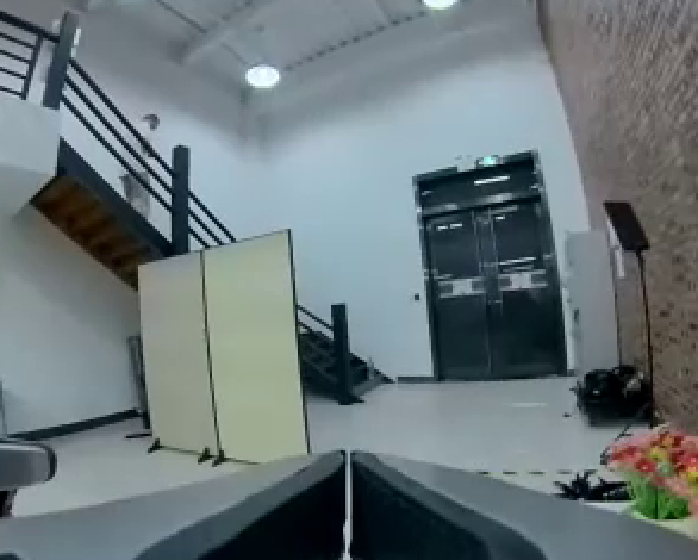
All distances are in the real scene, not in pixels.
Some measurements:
Input: Measure the point at (320, 253) to the point at (506, 346), straight line. Round it.
Output: Approximately 11 feet.
Input: i need the depth for the point at (506, 346)
Round it.
Output: Approximately 16 feet.
Input: Is the point at (320, 253) located more distant from the camera compared to the point at (260, 456)? True or false?
Output: True.
Input: Give me the range from the camera to the point at (487, 272). Round it.
Output: Approximately 17 feet.
Input: What is the depth value of the point at (463, 313)? Round it.
Output: Approximately 17 feet.
Input: What depth would a depth sensor at the camera report for the point at (170, 96)? Round it.
Output: Approximately 17 feet.
